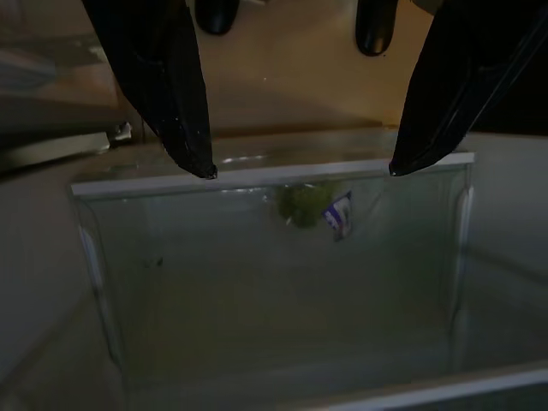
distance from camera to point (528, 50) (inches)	2.5
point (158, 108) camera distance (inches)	3.0
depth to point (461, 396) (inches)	7.7
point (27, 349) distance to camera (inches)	9.2
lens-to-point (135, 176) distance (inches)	14.0
